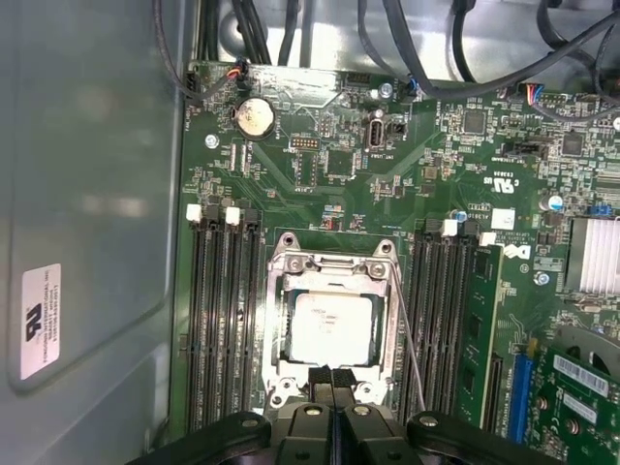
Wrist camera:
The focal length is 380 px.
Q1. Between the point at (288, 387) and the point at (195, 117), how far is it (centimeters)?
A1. It comes to 16.4 centimeters.

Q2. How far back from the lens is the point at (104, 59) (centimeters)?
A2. Approximately 13.4 centimeters.

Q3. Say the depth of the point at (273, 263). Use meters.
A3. Approximately 0.219 meters.

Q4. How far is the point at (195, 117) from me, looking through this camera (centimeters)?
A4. I'd estimate 21.5 centimeters.

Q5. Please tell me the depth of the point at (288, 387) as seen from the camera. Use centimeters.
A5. 22.3 centimeters, roughly.

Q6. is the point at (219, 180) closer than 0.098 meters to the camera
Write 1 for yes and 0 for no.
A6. 0

